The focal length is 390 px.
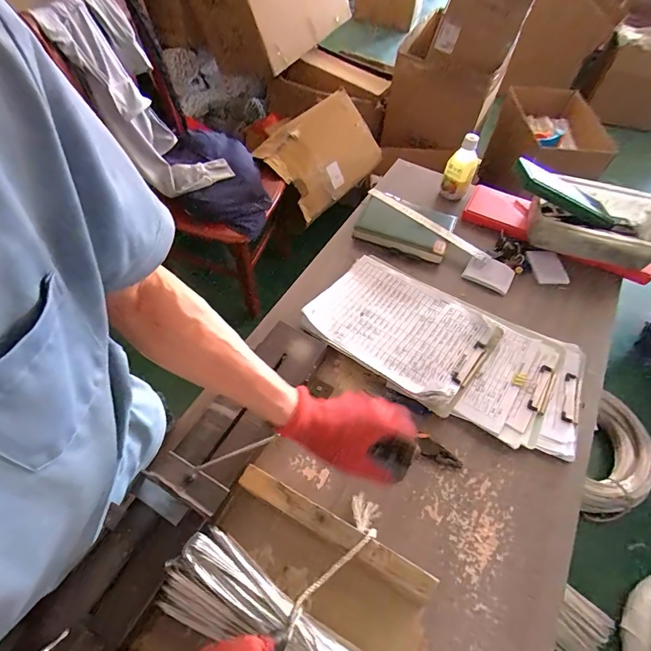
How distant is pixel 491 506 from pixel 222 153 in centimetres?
124.6

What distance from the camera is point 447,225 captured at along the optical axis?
2.791 ft

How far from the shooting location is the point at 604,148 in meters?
1.312

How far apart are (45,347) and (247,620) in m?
0.389

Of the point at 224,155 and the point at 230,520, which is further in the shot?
the point at 224,155

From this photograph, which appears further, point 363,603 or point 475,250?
point 475,250

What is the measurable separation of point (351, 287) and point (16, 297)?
1.936ft

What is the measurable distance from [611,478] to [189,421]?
1.161 meters

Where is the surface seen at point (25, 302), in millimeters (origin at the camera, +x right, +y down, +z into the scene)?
(-168, -13, 220)

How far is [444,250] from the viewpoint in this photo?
0.805 metres

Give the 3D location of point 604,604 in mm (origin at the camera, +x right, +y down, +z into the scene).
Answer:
(742, 742, 1040)

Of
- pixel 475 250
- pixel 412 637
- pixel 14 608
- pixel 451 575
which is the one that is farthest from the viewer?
pixel 475 250

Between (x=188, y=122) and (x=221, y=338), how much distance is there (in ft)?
4.123

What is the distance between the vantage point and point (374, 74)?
160.7 cm

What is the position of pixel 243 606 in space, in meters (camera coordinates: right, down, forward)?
(-0.094, 0.321, 0.447)

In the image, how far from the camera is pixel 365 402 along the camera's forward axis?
0.439 metres

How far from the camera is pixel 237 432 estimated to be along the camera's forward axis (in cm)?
56.4

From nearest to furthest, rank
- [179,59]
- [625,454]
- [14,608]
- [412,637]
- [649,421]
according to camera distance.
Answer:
[14,608] → [412,637] → [625,454] → [649,421] → [179,59]

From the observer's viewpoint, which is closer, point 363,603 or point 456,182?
point 363,603

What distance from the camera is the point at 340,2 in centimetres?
212.4

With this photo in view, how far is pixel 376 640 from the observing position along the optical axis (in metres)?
0.460

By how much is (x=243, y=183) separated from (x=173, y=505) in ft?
3.326

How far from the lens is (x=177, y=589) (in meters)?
0.454
